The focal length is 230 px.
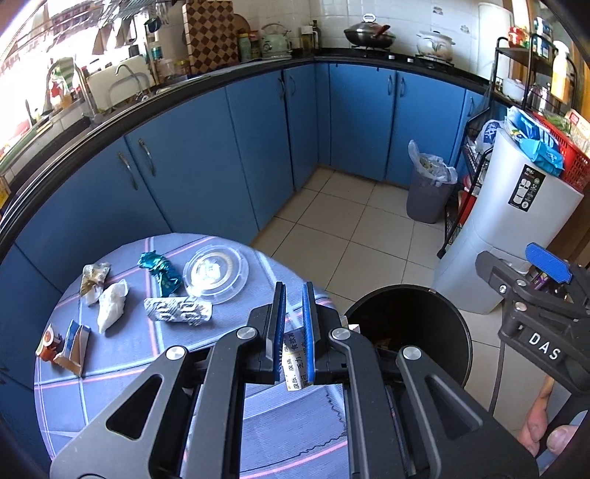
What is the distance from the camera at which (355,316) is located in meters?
0.315

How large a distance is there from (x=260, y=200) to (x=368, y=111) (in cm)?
77.9

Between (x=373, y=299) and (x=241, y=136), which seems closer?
(x=373, y=299)

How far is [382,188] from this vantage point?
1364mm

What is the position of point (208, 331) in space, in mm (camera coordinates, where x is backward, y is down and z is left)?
(-228, 107, 96)

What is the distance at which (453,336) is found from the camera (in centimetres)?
27.3

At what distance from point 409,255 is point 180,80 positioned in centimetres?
129.1

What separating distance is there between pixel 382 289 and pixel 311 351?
0.906 feet

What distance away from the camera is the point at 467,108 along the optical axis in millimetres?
761

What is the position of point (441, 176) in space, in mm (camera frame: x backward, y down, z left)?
(-912, -291, -715)

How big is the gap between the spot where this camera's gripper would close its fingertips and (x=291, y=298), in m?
0.126

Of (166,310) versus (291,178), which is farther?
(291,178)

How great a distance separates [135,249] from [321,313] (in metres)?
0.363

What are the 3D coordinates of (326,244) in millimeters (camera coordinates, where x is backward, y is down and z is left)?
(-1091, 36, -153)

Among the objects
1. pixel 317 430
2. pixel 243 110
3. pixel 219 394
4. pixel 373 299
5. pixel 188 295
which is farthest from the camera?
pixel 243 110

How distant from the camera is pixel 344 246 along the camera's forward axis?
3.516 ft

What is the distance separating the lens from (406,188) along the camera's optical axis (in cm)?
131.8

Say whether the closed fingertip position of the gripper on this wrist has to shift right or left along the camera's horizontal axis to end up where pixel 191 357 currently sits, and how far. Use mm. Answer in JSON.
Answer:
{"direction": "left", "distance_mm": 35}

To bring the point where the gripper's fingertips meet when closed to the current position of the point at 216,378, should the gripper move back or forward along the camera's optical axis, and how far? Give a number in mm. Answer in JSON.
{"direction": "back", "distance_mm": 78}

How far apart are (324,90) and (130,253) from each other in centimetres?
126.4

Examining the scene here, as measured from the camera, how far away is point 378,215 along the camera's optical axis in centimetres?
120.3

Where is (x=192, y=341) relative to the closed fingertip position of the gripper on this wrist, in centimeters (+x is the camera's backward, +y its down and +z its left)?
(-8.9, 8.3, 11.5)

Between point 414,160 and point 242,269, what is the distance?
1.036 m

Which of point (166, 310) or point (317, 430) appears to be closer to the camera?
point (317, 430)

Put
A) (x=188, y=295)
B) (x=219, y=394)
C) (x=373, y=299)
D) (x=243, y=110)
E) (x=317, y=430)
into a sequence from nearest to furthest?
(x=219, y=394), (x=317, y=430), (x=188, y=295), (x=373, y=299), (x=243, y=110)

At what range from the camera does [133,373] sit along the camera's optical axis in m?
0.185

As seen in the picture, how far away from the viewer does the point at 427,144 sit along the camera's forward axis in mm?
1036
